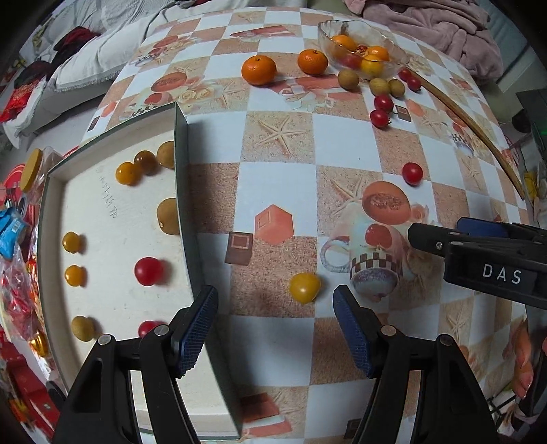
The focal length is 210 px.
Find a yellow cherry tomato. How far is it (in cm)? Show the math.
Location: (304, 286)
Edges: (296, 300), (311, 273)
Size in pixels = √((311 − 296)² + (300 − 273)²) = 31 px
Real size ≈ 2.2 cm
Depth = focal length × real size / size in pixels = 210 × 2.2 / 31 = 14.9 cm
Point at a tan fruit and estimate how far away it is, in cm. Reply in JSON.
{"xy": [168, 211], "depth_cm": 14.2}
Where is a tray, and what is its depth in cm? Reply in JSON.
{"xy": [133, 238], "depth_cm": 15.9}
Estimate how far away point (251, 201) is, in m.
0.171
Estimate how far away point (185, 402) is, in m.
0.133
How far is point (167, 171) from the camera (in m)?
0.172
